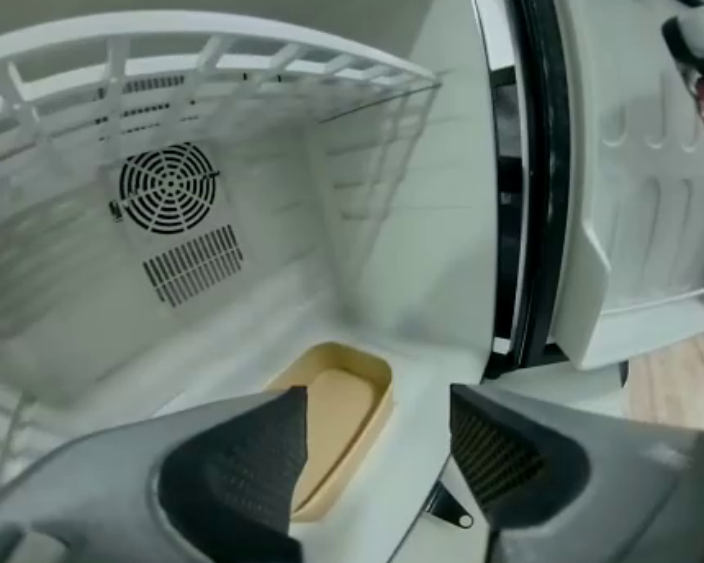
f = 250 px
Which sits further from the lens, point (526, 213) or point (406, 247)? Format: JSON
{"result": "point (406, 247)"}
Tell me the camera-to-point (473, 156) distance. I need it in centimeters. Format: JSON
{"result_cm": 18.0}
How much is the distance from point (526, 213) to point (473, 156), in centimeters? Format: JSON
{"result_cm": 6.9}
